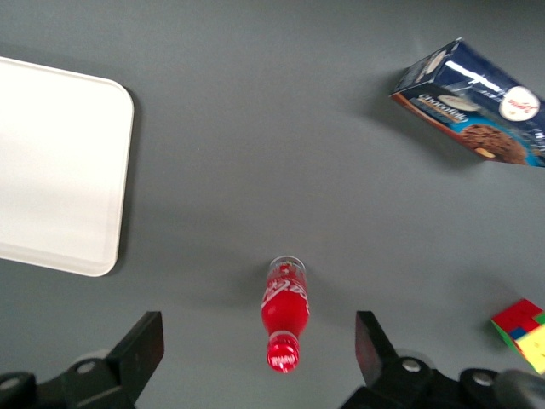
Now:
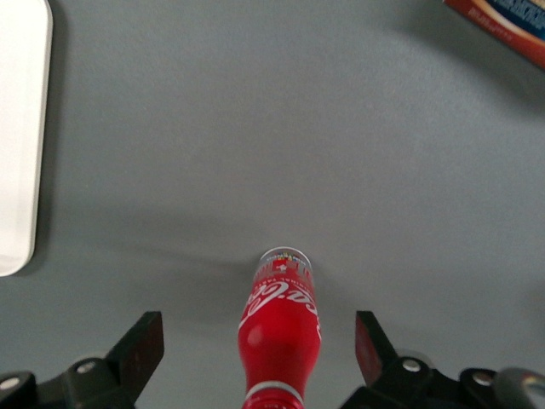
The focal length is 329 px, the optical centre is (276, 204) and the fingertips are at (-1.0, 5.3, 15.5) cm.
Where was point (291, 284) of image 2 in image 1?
[292, 281]
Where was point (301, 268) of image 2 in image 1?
[297, 271]
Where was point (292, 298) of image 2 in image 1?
[292, 290]
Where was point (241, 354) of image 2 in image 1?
[263, 321]
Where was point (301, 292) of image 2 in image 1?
[298, 286]
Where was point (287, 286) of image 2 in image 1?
[289, 283]
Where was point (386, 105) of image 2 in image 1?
[353, 161]
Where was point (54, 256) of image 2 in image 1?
[132, 253]
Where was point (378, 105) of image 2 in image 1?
[348, 161]
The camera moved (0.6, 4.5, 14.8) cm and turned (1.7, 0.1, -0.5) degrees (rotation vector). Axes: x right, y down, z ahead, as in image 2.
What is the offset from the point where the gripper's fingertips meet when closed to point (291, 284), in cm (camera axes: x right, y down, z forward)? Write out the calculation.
In image 1: (292, 281)
Lens distortion: small
Without the rotation = (292, 281) rotated by (-1.7, -0.1, 0.5) degrees = (291, 292)
Parallax in y = 292 − 284 = 8 px, too small to triangulate
Depth ≈ 23.1 cm
Right of the camera = (x − centre x) × depth ÷ focal length = (291 − 276) × 23.1 ÷ 329 = 1.1 cm
Down from the camera = (y − centre y) × depth ÷ focal length = (284 − 204) × 23.1 ÷ 329 = 5.6 cm
From the fingertips = (right, down, depth) − fingertips = (1.1, 5.6, 23.1) − (-1.0, 5.3, 15.5) = (2.1, 0.3, 7.6) cm
Between the fingers? no
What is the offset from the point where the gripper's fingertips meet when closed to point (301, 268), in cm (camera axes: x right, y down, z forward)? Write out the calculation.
In image 1: (297, 271)
Lens distortion: small, but the point shifts too little to triangulate reliably
Depth ≈ 27.3 cm
Right of the camera = (x − centre x) × depth ÷ focal length = (301 − 276) × 27.3 ÷ 329 = 2.1 cm
Down from the camera = (y − centre y) × depth ÷ focal length = (268 − 204) × 27.3 ÷ 329 = 5.3 cm
From the fingertips = (right, down, depth) − fingertips = (2.1, 5.3, 27.3) − (-1.0, 5.3, 15.5) = (3.1, 0.0, 11.8) cm
Between the fingers? no
